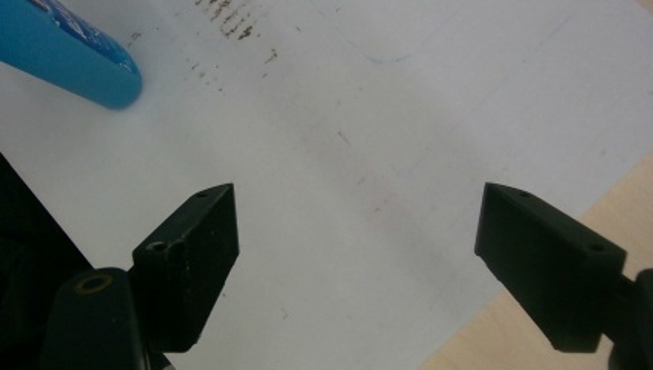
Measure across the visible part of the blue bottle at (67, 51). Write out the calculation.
Actual size ≈ 5.1 cm
Endpoints: (53, 84), (81, 20)
Size in pixels = √((81 - 53)² + (84 - 20)²) = 70 px
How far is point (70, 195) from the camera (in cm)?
29.8
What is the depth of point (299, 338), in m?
0.278
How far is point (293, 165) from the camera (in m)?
0.289
